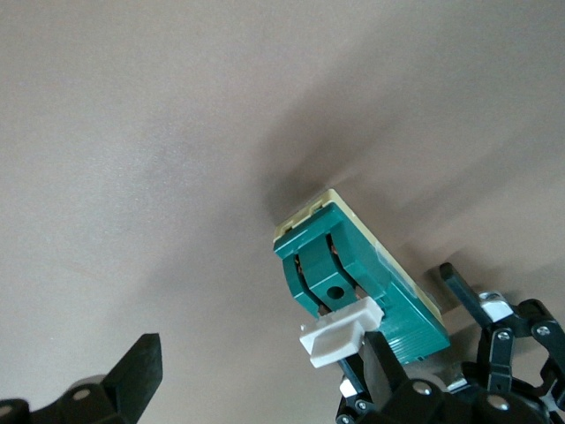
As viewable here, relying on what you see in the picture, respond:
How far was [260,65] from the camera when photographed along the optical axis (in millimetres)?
166

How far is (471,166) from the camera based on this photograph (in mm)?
181

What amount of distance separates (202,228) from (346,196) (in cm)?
9.0

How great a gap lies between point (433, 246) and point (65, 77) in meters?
0.225

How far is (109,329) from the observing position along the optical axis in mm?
264

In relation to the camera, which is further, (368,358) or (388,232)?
(388,232)

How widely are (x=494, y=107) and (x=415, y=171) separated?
0.156 feet

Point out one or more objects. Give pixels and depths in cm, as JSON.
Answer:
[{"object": "white lever", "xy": [340, 331], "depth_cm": 15.4}]

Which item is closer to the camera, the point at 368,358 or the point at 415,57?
the point at 368,358

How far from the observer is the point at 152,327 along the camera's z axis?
0.848 feet

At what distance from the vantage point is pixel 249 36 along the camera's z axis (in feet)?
0.527

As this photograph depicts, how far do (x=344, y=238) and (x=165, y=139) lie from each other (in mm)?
111

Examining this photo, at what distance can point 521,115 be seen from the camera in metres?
0.167

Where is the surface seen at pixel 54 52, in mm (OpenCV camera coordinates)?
(-116, -81, 171)

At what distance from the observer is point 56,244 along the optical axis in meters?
0.229

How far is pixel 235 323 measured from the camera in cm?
24.9

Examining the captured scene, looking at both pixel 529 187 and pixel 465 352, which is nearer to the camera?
pixel 529 187

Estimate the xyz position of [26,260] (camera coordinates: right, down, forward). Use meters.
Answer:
(-0.181, 0.033, 0.238)
